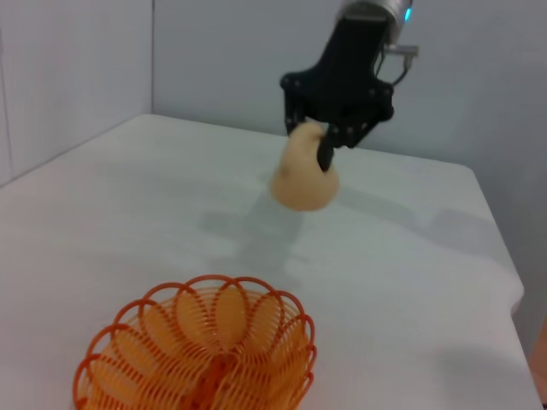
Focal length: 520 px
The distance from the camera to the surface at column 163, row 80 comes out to 0.932 m.
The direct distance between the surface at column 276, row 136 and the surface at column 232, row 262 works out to 0.442 m.
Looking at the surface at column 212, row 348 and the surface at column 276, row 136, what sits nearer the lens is the surface at column 212, row 348.
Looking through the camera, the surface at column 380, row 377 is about 0.396 m away.
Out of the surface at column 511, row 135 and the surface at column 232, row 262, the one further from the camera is the surface at column 511, row 135.
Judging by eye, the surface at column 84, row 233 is 0.535 m from the camera.
